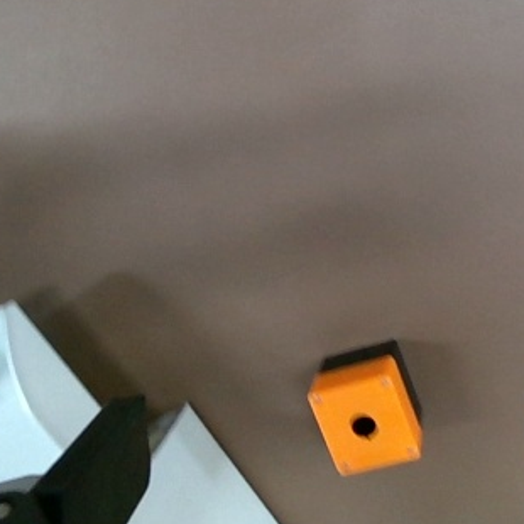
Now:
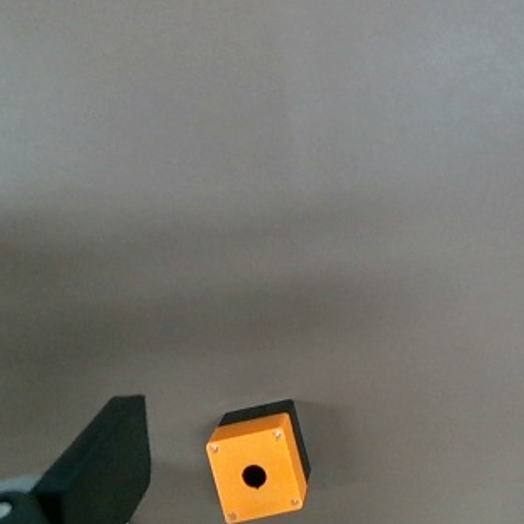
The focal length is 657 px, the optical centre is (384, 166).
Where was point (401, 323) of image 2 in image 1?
[512, 250]
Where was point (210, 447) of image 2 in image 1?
[312, 397]
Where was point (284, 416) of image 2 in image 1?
[389, 360]
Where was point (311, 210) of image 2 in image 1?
[397, 130]
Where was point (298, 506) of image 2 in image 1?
[415, 455]
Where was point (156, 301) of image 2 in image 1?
[235, 246]
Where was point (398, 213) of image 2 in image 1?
[499, 125]
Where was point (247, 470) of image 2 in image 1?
[356, 421]
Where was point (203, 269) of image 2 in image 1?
[282, 207]
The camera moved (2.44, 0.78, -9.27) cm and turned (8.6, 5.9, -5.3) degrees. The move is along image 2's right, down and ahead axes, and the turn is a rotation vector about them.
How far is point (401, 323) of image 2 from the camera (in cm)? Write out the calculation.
Same point in image 1: (512, 250)
Lens distortion: small
Corrected for the turn = (512, 250) rotated by (-8.6, -5.9, 5.3) degrees = (433, 360)
Parallax in y = 360 - 323 = 37 px
Pixels from centre = 360 - 166 = 194 px
Depth = (focal length × move down - pixels from centre × move ahead) / parallax = (657 × 0.78 - 194 × (-9.27)) / 37 = (512.46 - (-1798.38)) / 37 = 2310.84 / 37 = 62.5 cm
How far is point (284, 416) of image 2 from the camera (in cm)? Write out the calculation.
Same point in image 1: (389, 360)
Lens distortion: small
Corrected for the turn = (389, 360) rotated by (-8.6, -5.9, 5.3) degrees = (295, 471)
Parallax in y = 471 - 416 = 55 px
Pixels from centre = 471 - 166 = 305 px
Depth = (focal length × move down - pixels from centre × move ahead) / parallax = (657 × 0.78 - 305 × (-9.27)) / 55 = (512.46 - (-2827.35)) / 55 = 3339.81 / 55 = 60.7 cm
